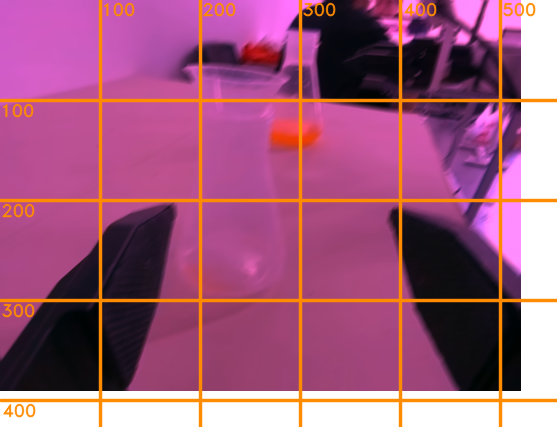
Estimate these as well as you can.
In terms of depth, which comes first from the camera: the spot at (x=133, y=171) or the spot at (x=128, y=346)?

the spot at (x=128, y=346)

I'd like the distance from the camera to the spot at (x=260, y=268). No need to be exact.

10 inches

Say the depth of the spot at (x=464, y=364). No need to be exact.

3 inches

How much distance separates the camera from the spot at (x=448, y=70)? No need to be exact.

14 inches

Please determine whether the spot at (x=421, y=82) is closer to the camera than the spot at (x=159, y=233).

no

